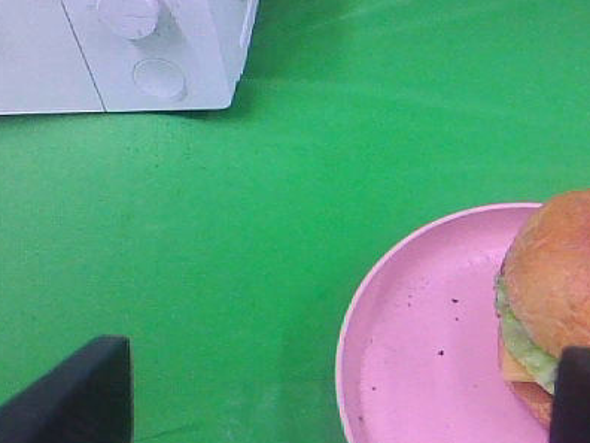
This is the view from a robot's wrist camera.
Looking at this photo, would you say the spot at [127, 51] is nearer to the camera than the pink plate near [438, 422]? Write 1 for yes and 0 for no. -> 0
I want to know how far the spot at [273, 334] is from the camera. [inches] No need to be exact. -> Roughly 17 in.
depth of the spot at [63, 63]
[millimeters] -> Around 509 mm.
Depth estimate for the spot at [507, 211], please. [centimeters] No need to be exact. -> Close to 42 cm.
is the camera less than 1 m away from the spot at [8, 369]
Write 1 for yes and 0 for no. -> 1
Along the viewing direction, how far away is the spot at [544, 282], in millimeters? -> It's 314 mm away.
